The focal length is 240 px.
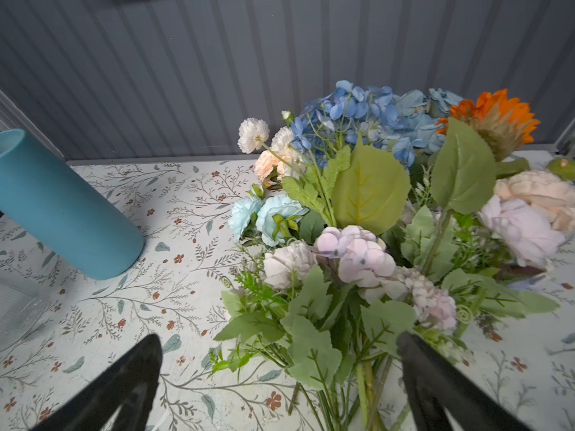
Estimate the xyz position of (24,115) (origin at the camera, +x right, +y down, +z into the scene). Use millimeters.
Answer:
(-672, -239, 596)

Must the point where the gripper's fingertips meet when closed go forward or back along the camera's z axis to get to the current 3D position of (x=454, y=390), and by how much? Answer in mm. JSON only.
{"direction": "back", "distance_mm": 24}

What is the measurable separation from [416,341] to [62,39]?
688 mm

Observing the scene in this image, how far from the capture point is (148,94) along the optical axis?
0.501 m

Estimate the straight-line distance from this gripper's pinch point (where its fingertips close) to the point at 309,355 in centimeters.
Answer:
12.6

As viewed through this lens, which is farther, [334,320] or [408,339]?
[334,320]

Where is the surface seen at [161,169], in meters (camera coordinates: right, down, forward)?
(-0.296, -0.102, 0.558)

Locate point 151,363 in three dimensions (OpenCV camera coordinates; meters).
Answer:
(-0.045, 0.046, 0.081)

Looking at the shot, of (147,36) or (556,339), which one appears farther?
(147,36)

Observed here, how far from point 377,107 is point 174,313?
386 mm

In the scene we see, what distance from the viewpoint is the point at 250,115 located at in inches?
19.72

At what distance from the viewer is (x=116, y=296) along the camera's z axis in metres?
0.372

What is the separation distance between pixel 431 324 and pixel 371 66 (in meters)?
0.373

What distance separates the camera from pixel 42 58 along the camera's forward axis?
1.558 ft

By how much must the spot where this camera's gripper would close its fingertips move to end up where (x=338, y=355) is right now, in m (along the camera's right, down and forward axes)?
(0.045, 0.060, 0.108)

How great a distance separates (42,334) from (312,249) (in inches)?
16.57

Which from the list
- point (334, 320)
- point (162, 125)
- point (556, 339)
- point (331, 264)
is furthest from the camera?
point (162, 125)

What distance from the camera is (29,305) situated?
344 millimetres

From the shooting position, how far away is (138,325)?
1.107 feet

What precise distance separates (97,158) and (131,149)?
0.138m

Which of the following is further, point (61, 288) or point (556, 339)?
point (61, 288)

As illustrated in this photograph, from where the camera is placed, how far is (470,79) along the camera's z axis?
15.44 inches

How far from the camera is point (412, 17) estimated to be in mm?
345

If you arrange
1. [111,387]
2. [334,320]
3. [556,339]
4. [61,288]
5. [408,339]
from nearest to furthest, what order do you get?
1. [111,387]
2. [408,339]
3. [334,320]
4. [556,339]
5. [61,288]

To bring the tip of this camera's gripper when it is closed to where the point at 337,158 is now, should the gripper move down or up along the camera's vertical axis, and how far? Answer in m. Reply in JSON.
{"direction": "up", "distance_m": 0.114}

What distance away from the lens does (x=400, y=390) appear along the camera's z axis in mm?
252

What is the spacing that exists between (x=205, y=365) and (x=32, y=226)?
0.265 meters
